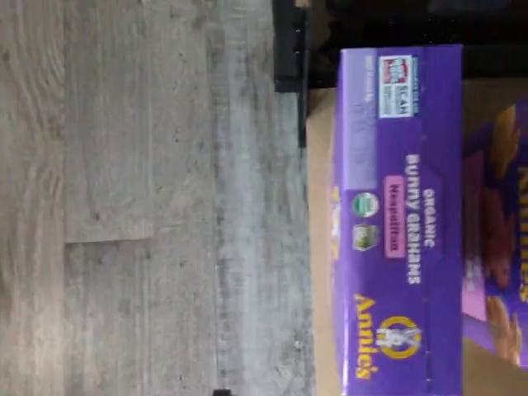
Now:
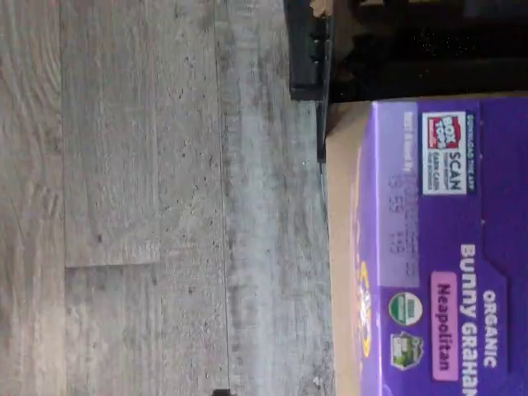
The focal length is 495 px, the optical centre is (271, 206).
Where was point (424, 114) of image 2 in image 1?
[380, 57]
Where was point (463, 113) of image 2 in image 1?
[410, 56]
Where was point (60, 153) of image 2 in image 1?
[62, 140]
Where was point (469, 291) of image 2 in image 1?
[412, 189]
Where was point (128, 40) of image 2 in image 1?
[127, 38]
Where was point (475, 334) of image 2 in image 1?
[418, 222]
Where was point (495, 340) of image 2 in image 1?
[433, 226]
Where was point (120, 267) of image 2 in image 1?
[117, 243]
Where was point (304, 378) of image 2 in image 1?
[285, 342]
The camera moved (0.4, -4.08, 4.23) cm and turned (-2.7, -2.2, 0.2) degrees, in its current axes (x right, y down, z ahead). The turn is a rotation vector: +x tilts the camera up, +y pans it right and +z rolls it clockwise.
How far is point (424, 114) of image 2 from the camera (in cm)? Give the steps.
Same point in image 1: (380, 57)
Lens distortion: small
Corrected for the turn = (380, 57) rotated by (2.7, 2.2, -0.2) degrees = (401, 29)
Parallax in y = 29 - 114 = -85 px
Pixels from centre = 29 - 206 = -177 px
Depth = (focal length · move down - pixels from centre · move ahead) / parallax = (495 · (-4.08) - (-177) · 4.23) / (-85) = (-2019.6 - (-748.71)) / (-85) = -1270.89 / (-85) = 15.0 cm
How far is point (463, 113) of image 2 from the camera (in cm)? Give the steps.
Same point in image 1: (410, 56)
Lens distortion: small
Corrected for the turn = (410, 56) rotated by (2.7, 2.2, -0.2) degrees = (433, 28)
Parallax in y = 28 - 113 = -85 px
Pixels from centre = 28 - 206 = -178 px
Depth = (focal length · move down - pixels from centre · move ahead) / parallax = (495 · (-4.08) - (-178) · 4.23) / (-85) = (-2019.6 - (-752.94)) / (-85) = -1266.66 / (-85) = 14.9 cm
